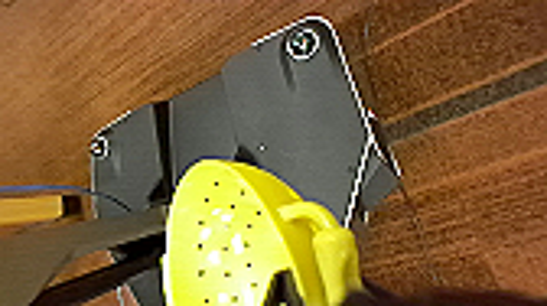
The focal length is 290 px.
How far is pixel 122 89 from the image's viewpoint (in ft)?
3.519

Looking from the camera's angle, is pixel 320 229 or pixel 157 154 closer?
pixel 320 229

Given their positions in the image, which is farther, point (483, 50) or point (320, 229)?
point (483, 50)

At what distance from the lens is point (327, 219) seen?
15.6 centimetres

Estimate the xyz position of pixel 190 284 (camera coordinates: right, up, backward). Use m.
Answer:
(-0.053, -0.086, -0.191)

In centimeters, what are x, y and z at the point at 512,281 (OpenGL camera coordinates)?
(50.7, -27.3, -62.0)

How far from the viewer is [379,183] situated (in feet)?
1.487

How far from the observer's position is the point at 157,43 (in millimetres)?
1009

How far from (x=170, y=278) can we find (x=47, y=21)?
5.081ft

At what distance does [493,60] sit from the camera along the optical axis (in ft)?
2.063

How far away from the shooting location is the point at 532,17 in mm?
610

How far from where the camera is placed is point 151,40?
40.25 inches

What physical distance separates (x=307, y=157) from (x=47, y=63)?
1346 mm

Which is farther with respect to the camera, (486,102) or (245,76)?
(486,102)

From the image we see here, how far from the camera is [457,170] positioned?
651 millimetres

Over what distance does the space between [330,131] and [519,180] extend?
18.01 inches

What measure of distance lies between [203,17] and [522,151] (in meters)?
0.911
